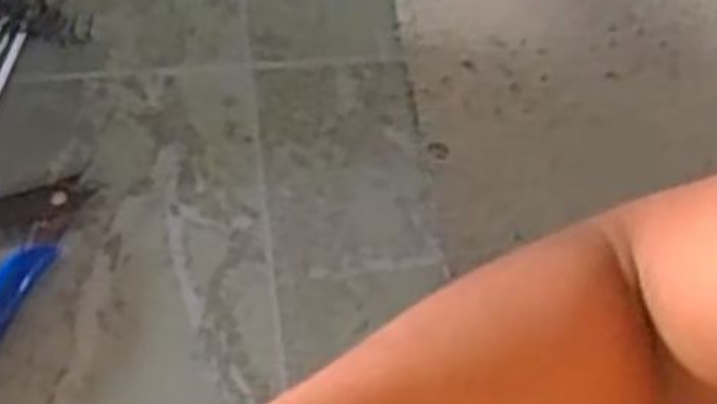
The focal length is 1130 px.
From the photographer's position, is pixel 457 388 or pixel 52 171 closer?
pixel 457 388

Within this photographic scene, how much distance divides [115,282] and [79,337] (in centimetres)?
2.5

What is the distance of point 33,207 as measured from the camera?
1.336 feet

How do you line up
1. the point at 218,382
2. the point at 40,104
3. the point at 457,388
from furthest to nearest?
the point at 40,104 → the point at 218,382 → the point at 457,388

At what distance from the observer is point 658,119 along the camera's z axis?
5.455 feet

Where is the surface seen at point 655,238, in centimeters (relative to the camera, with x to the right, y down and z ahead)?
(9.3, 1.1, 37.2)

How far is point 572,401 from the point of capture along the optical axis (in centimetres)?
35.0

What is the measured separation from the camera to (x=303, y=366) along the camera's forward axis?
397mm

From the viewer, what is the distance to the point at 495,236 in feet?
4.98

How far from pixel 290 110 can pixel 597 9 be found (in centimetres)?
135.1

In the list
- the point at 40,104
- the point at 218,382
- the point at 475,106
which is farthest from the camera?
the point at 475,106

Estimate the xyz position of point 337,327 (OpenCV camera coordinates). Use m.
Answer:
(-0.008, 0.044, 0.406)

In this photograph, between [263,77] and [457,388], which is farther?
[263,77]

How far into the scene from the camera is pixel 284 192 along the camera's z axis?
0.43 m

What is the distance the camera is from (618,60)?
5.534ft

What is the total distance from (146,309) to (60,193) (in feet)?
0.18

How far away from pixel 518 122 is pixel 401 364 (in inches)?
50.76

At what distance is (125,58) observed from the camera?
17.74 inches

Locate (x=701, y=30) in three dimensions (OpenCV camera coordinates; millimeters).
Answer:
(518, -262, 1788)

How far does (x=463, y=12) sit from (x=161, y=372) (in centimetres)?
132.1

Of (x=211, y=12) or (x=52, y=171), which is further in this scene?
(x=211, y=12)

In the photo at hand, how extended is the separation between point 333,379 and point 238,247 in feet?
0.34

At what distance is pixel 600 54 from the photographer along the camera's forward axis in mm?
1689
